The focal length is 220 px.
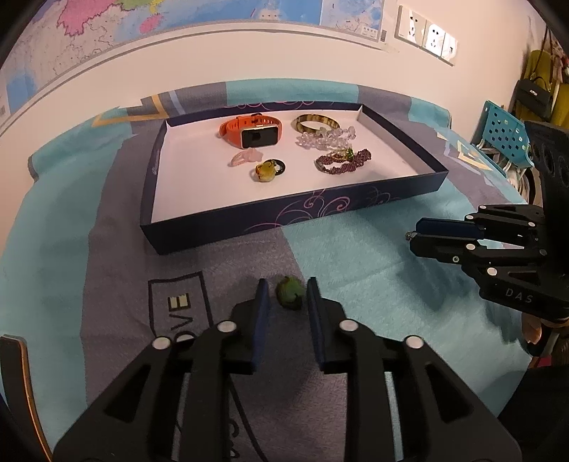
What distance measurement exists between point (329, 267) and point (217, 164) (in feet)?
0.47

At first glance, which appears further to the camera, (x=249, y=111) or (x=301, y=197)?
(x=249, y=111)

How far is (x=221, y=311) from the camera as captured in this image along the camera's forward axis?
118mm

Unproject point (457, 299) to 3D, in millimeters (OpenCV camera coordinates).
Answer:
(138, 57, 130)

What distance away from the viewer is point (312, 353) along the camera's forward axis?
4.23 inches

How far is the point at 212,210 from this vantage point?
0.412 ft

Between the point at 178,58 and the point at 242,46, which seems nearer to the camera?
the point at 178,58

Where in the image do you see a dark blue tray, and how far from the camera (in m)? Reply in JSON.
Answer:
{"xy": [294, 216], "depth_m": 0.157}

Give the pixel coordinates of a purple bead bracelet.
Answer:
(343, 162)

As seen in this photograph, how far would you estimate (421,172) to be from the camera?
23.1cm

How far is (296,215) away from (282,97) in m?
0.27

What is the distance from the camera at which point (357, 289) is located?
135 millimetres

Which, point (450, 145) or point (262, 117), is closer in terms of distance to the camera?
point (262, 117)

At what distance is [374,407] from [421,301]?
11.7cm

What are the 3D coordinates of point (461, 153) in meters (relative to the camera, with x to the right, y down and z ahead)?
(0.354, -0.152, 0.316)

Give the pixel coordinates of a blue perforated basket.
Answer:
(504, 135)

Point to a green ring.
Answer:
(290, 293)

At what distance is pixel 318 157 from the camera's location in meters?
0.23

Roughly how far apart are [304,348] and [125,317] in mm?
114

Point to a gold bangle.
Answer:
[316,122]

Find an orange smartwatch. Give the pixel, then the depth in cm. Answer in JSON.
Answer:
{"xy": [252, 133], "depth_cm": 21.3}

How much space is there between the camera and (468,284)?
13.8 cm

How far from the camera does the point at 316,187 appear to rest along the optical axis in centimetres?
19.3
